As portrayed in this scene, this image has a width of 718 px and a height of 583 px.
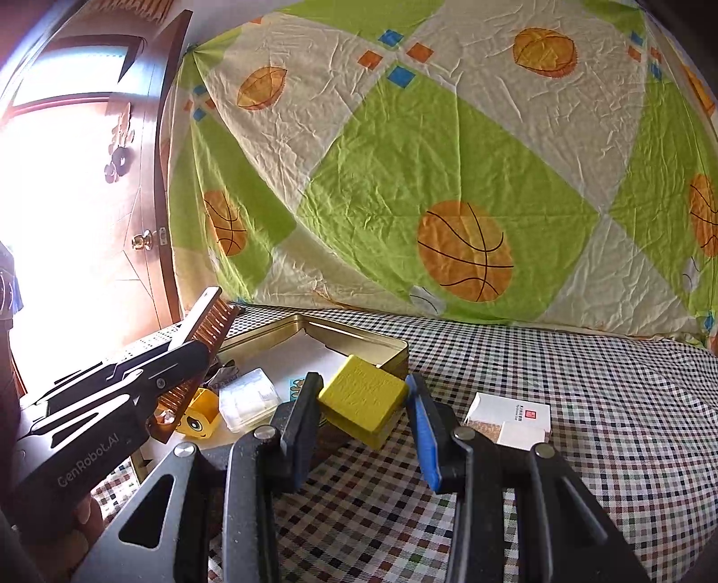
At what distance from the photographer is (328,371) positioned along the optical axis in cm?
32.5

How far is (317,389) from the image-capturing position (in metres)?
0.105

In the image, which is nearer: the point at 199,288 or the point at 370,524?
the point at 370,524

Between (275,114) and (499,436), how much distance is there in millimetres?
608

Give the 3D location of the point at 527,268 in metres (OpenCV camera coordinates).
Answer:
(0.253, -0.062, 0.364)

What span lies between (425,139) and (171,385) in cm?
43.4

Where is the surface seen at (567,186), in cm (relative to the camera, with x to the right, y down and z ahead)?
(30.9, -18.4, 29.8)

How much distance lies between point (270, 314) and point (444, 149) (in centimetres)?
45.9

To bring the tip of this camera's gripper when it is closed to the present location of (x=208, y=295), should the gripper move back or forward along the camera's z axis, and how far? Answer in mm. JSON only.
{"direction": "forward", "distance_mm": 21}

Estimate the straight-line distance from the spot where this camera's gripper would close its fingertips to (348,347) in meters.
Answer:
0.231

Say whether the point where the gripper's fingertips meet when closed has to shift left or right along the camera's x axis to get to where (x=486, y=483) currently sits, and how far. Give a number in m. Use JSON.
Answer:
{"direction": "right", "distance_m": 0.030}

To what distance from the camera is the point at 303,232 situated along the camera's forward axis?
51.4 cm

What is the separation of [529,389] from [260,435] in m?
0.299

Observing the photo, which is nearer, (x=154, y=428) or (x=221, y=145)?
(x=154, y=428)

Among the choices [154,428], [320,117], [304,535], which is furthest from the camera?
[320,117]

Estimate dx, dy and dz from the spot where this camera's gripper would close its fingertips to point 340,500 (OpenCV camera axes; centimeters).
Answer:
(-1.7, 9.9, 3.1)

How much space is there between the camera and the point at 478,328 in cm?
43.8

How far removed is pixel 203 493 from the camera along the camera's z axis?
55 millimetres

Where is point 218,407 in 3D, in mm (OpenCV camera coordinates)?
(-131, 90, 217)

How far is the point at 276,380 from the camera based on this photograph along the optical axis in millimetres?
307

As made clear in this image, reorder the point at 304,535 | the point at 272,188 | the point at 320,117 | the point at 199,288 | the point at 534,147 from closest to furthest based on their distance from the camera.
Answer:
1. the point at 304,535
2. the point at 534,147
3. the point at 320,117
4. the point at 272,188
5. the point at 199,288

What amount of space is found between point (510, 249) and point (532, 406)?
250 millimetres

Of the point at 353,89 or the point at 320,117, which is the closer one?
the point at 353,89

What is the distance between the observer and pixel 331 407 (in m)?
0.096

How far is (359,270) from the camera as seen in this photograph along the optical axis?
495 millimetres

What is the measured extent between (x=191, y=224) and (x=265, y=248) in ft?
0.906

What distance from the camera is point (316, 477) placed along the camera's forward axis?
0.603ft
